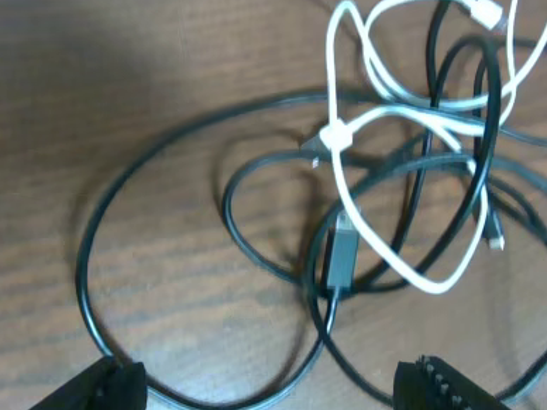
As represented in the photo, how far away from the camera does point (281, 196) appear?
0.803 ft

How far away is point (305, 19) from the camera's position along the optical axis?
267 millimetres

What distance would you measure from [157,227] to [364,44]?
6.33 inches

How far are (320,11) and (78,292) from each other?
0.203 m

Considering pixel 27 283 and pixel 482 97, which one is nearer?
pixel 27 283

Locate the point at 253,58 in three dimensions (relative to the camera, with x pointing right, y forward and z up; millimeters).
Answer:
(-11, 252, 80)

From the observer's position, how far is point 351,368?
0.239 meters

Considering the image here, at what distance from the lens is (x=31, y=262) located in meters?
0.201

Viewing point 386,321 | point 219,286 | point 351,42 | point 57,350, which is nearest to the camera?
point 57,350

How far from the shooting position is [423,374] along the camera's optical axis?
87 mm

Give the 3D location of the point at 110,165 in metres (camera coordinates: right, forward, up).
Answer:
(-0.078, 0.219, 0.019)

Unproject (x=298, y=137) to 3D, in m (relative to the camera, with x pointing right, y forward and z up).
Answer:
(0.013, 0.254, 0.037)

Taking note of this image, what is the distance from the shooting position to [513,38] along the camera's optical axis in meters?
0.319

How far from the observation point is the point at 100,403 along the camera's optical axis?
0.254ft

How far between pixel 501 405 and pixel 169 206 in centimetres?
17.8

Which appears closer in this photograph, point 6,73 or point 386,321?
point 6,73

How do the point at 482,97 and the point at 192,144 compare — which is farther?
the point at 482,97

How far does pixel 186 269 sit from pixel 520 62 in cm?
26.7

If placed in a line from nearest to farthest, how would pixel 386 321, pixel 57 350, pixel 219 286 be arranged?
pixel 57 350
pixel 219 286
pixel 386 321

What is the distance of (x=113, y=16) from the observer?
23.1 centimetres

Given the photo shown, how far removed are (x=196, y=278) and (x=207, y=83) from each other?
10.1cm

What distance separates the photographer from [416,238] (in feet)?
0.878

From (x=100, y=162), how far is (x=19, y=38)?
0.069 metres
